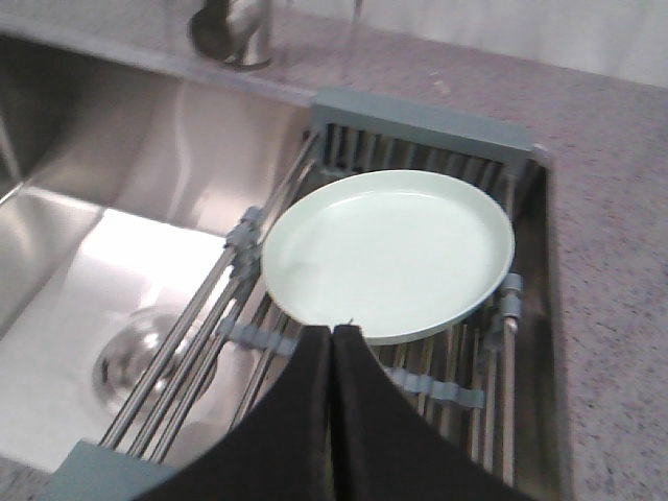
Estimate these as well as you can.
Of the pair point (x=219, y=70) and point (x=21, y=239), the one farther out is point (x=21, y=239).
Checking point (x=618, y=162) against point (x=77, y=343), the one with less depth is point (x=618, y=162).
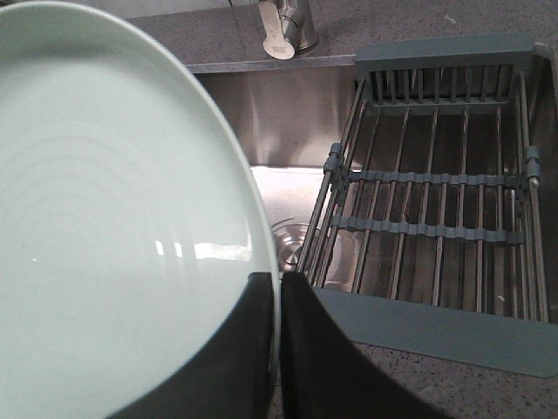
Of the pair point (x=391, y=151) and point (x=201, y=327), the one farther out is point (x=391, y=151).
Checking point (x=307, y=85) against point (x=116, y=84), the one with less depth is point (x=116, y=84).
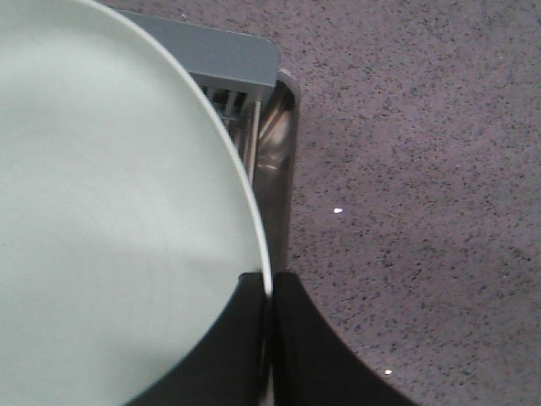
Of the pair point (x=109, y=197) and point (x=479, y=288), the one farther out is point (x=479, y=288).
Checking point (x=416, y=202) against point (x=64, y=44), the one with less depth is point (x=64, y=44).
